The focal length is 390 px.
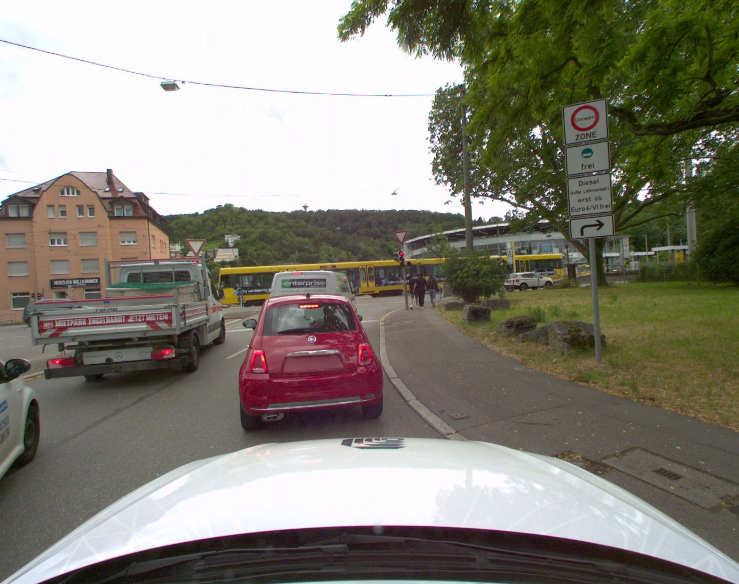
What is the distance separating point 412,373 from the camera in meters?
6.36

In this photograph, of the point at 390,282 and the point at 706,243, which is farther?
the point at 390,282

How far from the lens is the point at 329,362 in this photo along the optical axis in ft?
13.8

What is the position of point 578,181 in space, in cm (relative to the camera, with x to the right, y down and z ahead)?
(320, -166, 590)

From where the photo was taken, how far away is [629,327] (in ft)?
28.0

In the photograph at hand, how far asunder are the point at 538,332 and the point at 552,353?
150 cm

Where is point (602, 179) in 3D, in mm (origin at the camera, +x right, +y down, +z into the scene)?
(3500, -1671, 5803)

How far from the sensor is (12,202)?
43.2 metres

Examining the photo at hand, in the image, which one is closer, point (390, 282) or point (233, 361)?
point (233, 361)

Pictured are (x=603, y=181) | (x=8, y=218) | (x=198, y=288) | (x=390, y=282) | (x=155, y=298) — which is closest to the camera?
(x=603, y=181)

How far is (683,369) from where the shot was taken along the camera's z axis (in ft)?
17.0

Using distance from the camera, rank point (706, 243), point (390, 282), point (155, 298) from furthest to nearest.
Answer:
point (390, 282)
point (706, 243)
point (155, 298)

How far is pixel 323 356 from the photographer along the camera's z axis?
4251 mm

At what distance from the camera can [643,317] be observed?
993 centimetres

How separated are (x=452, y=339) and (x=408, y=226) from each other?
446 inches

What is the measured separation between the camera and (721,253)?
20.6 metres

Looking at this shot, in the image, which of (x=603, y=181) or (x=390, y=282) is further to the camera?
(x=390, y=282)

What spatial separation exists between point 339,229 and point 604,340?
42368 mm

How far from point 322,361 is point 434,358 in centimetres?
368

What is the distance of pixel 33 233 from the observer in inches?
1708

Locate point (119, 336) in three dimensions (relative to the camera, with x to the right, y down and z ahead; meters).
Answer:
(-4.05, 0.71, 6.23)

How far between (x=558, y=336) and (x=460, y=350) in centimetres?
199

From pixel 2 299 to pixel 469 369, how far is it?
5599 cm
